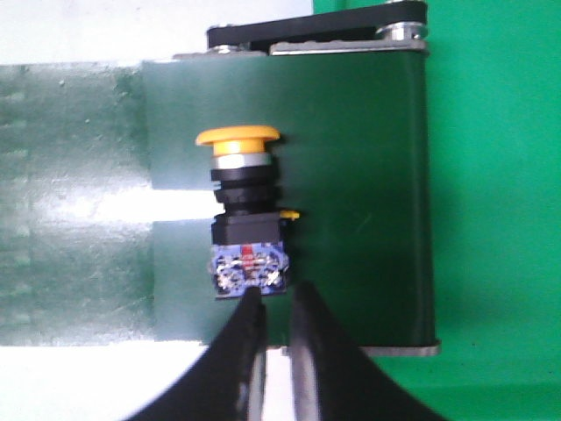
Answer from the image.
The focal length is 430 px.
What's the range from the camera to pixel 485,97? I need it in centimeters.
28.8cm
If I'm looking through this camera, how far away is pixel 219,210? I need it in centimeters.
22.2cm
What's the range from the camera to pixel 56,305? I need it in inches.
9.2in
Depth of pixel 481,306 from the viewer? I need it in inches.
11.1in
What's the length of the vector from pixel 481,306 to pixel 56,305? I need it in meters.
0.257m
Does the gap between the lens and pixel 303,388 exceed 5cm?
Yes
